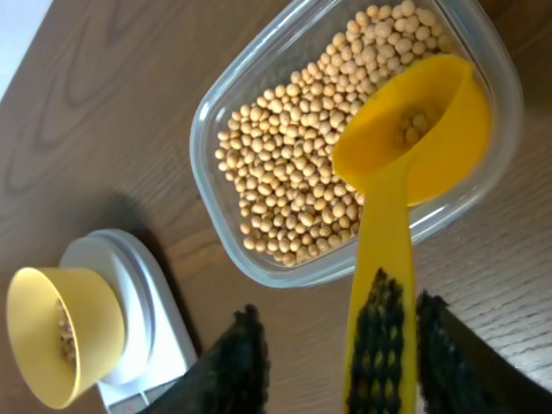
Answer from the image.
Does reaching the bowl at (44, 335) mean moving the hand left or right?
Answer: left
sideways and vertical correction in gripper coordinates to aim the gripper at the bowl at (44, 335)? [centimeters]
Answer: 26.9 to the left, 18.5 down
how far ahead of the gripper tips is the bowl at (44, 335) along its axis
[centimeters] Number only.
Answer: 19.2
